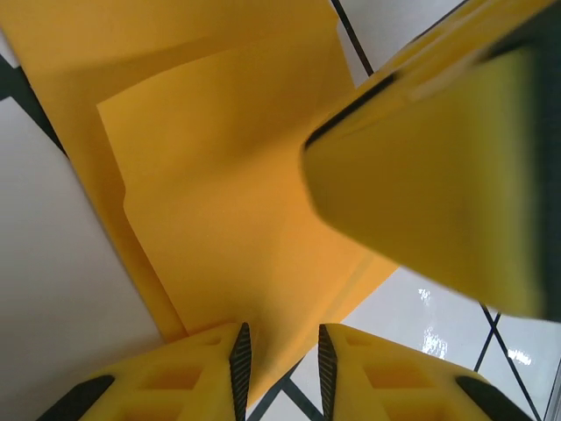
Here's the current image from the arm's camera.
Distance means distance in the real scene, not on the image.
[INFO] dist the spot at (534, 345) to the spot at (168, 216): 245 mm
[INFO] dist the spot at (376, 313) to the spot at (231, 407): 77 mm
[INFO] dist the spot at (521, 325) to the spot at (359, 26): 196 mm
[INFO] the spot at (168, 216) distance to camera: 86 mm
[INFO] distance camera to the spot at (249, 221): 99 mm
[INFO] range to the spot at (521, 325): 206 mm
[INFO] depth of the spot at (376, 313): 131 mm
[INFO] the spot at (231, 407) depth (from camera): 70 mm
